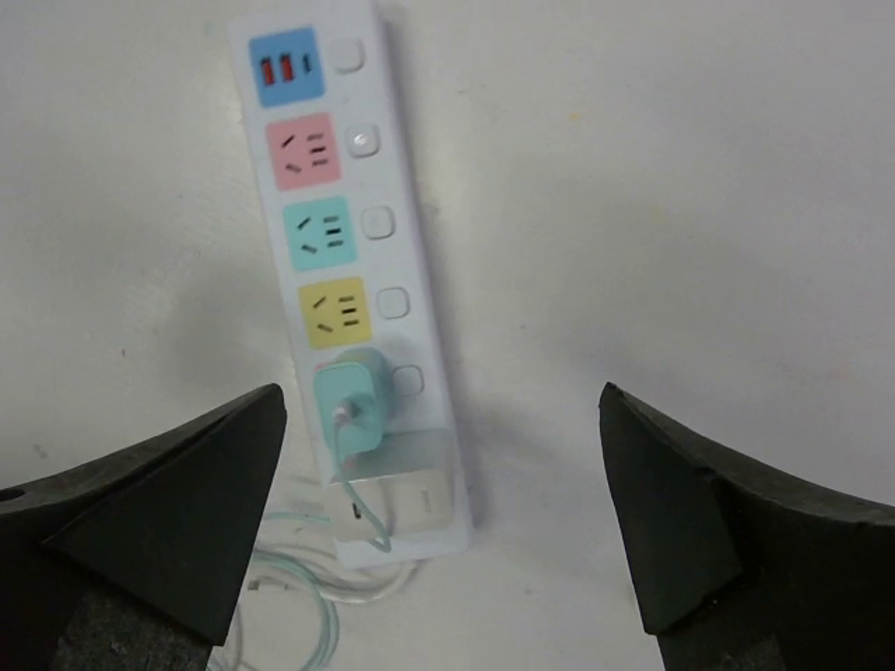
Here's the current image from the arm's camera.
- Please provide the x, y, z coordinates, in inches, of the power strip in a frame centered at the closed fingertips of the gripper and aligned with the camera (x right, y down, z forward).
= (-2.7, -5.9, 4.8)
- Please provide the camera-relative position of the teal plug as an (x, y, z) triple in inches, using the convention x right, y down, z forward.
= (-1.8, 0.9, 9.8)
